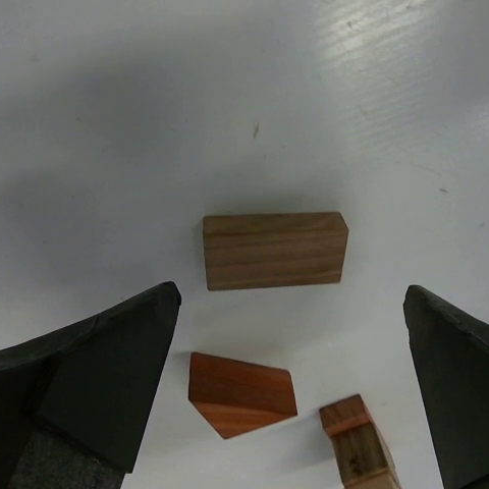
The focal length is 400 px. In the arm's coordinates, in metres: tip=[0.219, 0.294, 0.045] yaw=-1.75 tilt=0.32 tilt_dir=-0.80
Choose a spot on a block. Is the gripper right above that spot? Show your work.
Block: pixel (262, 250)
Spot straight below the gripper: (281, 255)
Gap right in the picture ≈ -0.008 m
Gap up in the picture ≈ 0.004 m
Picture right, in the arm's axes = (cos(yaw), sin(yaw)) = (cos(-1.75), sin(-1.75)) = (-0.178, -0.984)
Picture up, in the arm's axes = (-sin(yaw), cos(yaw)) = (0.984, -0.178)
Move = gap right · picture right + gap up · picture up = -0.008 · (-0.178, -0.984) + 0.004 · (0.984, -0.178) = (0.005, 0.007) m
Goal = tip + move = (0.219, 0.294) + (0.005, 0.007) = (0.224, 0.301) m
Distance to move = √(0.005² + 0.007²) = 0.009 m
Lined up (within 0.02 m)? 0.009 < 0.02, so yes
